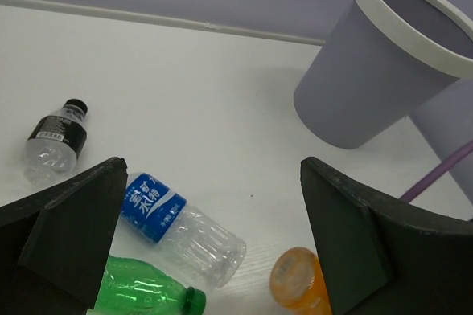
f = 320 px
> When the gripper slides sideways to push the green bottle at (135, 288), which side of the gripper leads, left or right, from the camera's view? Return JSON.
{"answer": "left"}
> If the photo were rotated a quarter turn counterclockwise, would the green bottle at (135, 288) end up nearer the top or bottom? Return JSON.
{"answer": "bottom"}
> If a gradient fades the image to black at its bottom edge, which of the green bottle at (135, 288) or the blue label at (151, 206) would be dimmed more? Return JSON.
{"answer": "the green bottle"}
